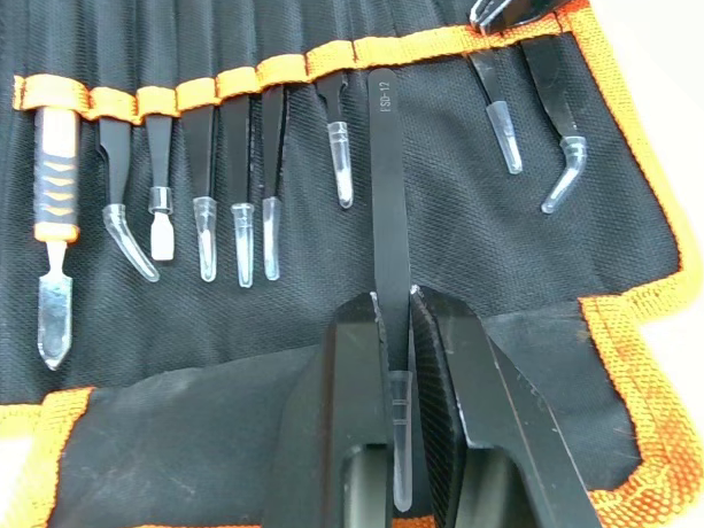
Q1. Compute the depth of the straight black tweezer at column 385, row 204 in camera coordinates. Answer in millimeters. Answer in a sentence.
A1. The straight black tweezer at column 385, row 204 appears at a camera distance of 118 millimeters.

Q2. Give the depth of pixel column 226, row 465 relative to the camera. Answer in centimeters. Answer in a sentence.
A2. The range from the camera to pixel column 226, row 465 is 10.2 centimeters.

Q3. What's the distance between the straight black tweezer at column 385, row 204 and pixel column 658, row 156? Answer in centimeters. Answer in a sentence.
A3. The segment joining the straight black tweezer at column 385, row 204 and pixel column 658, row 156 has a length of 7.5 centimeters.

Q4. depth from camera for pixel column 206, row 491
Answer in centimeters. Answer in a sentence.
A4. The range from the camera to pixel column 206, row 491 is 10.1 centimeters.

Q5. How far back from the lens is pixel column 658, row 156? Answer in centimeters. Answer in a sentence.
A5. Measured from the camera, pixel column 658, row 156 is 11.9 centimeters away.

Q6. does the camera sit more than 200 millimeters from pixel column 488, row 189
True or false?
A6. False

